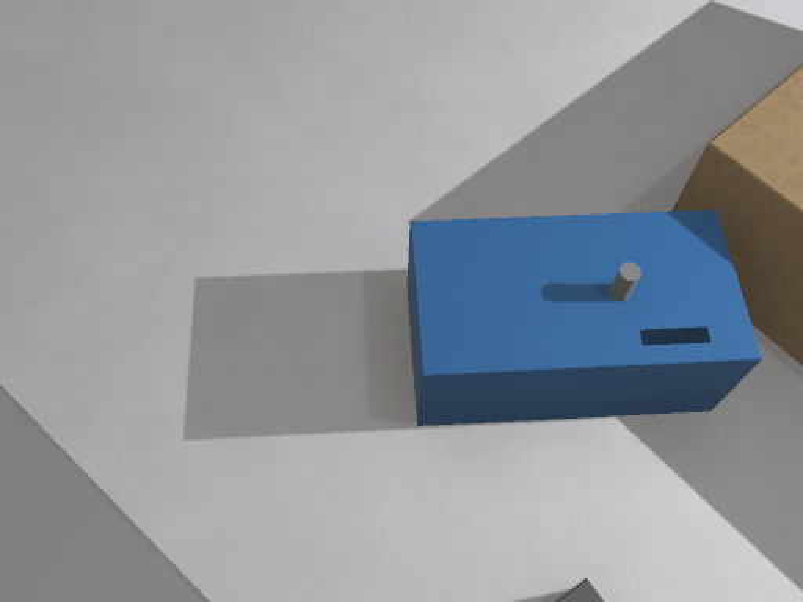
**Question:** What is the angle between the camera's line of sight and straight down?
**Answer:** about 29 degrees

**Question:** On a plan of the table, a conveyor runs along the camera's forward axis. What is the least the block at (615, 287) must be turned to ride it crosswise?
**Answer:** about 3 degrees

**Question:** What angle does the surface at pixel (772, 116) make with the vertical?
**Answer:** about 90 degrees

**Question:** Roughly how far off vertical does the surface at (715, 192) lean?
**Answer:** about 0 degrees

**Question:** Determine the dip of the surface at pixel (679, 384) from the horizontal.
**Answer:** about 90 degrees

